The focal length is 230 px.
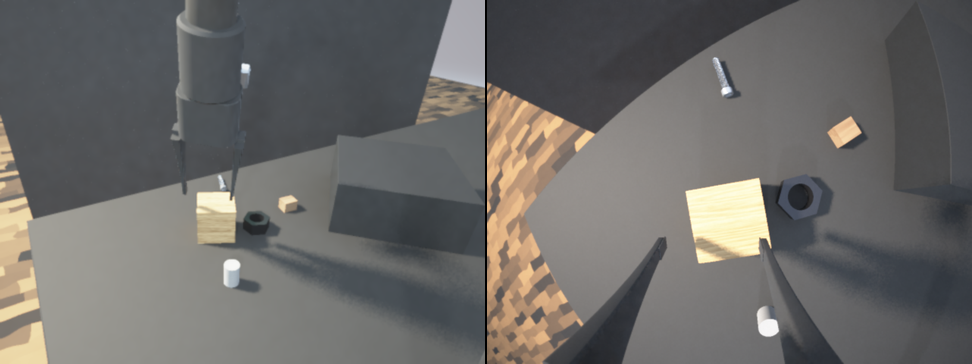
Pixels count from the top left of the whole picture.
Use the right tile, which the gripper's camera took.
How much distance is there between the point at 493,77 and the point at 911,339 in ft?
2.87

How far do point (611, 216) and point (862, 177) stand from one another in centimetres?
28.1

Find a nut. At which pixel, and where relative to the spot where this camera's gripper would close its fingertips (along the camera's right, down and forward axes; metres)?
[811,197], offset (0.090, -0.028, 0.058)

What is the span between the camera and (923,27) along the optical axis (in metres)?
0.15

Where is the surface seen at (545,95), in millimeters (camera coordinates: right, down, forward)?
(-470, -222, 438)

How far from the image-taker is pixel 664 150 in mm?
241

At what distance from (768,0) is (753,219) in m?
0.84

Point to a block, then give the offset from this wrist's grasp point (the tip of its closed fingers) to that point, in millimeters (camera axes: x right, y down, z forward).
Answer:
(844, 132), offset (127, -92, 56)

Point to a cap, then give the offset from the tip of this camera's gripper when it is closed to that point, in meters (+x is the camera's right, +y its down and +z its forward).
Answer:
[767,321], offset (0.048, 0.089, 0.034)

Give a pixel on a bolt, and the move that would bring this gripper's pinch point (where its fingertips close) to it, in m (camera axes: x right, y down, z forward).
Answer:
[723,79], offset (0.005, -0.152, 0.079)

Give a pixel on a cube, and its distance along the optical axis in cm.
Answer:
(727, 220), 17.4 cm

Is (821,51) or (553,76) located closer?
(821,51)

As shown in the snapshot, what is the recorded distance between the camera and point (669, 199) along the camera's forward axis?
0.776ft

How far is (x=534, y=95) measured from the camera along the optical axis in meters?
0.41

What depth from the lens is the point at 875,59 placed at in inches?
9.27

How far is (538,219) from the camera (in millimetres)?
247

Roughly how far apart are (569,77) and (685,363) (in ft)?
2.12

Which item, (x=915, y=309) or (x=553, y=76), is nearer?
(x=915, y=309)

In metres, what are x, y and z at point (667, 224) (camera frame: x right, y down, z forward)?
(-0.064, 0.044, 0.235)

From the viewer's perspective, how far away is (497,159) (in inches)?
37.40

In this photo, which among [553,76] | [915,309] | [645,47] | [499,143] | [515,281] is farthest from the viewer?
[499,143]

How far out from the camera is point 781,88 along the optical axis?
23.9 cm
